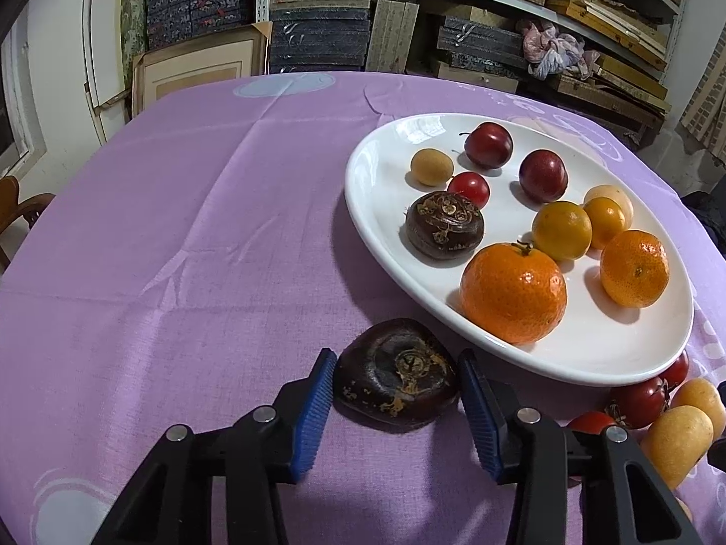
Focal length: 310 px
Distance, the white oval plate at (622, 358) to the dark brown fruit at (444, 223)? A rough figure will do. Around 5 in
